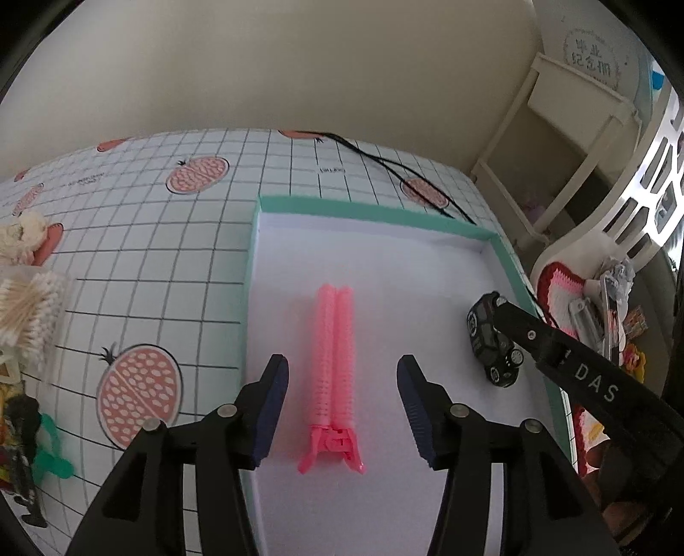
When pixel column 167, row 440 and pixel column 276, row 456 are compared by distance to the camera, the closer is pixel column 167, row 440.
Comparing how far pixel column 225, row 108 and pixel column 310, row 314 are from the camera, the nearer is pixel column 310, row 314.
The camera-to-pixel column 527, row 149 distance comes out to 14.4 inches.
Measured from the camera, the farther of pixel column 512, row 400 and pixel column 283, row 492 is pixel column 512, row 400.
